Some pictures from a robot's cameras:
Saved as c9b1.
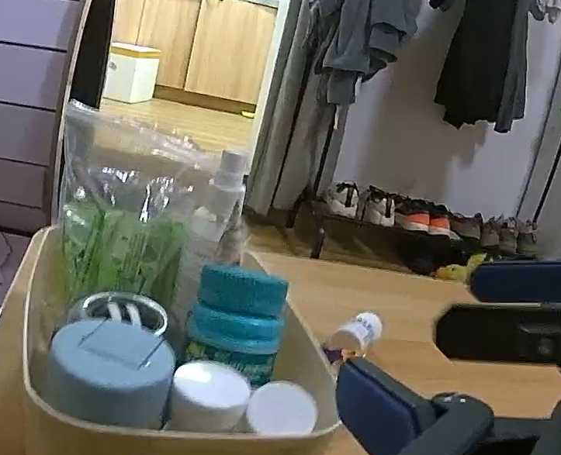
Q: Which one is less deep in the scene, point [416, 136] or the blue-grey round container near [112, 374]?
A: blue-grey round container near [112, 374]
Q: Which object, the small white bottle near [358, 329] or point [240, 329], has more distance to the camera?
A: small white bottle near [358, 329]
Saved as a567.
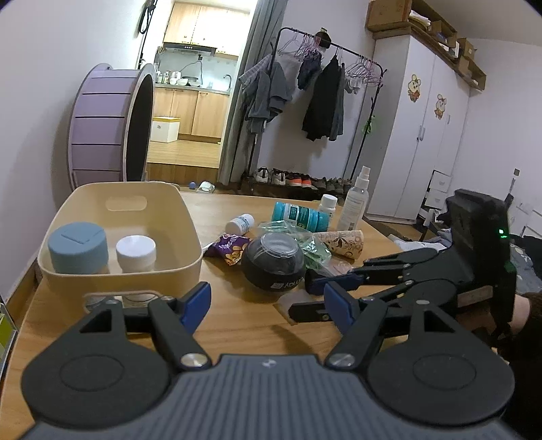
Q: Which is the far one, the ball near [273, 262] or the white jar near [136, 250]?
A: ball
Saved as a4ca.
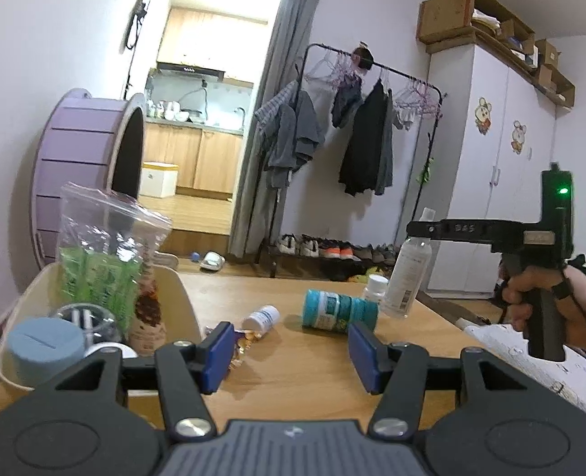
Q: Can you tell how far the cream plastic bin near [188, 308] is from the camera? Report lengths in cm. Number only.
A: 26.6
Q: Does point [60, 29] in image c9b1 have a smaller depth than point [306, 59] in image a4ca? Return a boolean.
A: true
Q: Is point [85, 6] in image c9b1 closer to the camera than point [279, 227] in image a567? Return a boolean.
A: false
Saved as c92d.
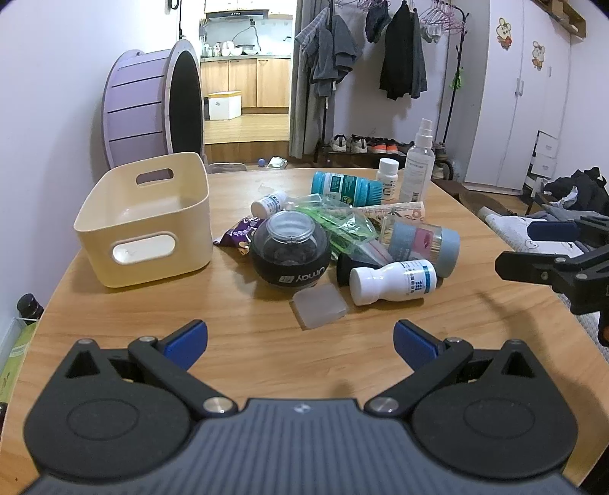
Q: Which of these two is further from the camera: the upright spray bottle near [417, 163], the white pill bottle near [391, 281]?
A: upright spray bottle
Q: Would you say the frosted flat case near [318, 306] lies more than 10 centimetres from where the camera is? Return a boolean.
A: true
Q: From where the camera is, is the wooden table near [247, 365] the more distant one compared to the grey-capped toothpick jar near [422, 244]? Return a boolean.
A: false
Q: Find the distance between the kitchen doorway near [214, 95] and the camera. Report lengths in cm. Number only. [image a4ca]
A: 377.3
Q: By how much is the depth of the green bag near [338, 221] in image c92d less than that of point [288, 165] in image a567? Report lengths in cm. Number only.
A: 197.0
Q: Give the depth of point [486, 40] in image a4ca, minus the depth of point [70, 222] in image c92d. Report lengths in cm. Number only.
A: 98.3
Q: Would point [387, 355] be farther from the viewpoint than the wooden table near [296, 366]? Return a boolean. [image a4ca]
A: false
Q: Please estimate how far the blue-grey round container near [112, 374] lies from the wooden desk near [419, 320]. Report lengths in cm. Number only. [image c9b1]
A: 38.2
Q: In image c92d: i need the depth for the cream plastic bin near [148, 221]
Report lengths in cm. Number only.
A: 21.2
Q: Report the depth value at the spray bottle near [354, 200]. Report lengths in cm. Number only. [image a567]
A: 41.3
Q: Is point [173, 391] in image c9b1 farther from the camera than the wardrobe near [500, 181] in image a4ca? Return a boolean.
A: false
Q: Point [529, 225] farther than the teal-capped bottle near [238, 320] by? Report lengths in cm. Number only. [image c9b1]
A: 204.3
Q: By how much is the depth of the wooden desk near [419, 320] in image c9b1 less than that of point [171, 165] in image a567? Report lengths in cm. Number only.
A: 151.5
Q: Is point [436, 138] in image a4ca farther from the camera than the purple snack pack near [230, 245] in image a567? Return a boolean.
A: true
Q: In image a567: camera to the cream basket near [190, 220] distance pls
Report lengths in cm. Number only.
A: 23.8
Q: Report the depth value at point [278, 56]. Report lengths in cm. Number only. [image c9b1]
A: 212.2
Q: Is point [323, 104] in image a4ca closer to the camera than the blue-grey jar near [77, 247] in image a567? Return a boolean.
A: false
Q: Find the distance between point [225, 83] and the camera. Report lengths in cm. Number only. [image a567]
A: 342.7
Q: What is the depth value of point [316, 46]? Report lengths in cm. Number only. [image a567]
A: 168.2
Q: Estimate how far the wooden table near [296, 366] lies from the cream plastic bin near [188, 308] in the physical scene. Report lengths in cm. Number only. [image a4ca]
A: 13.0
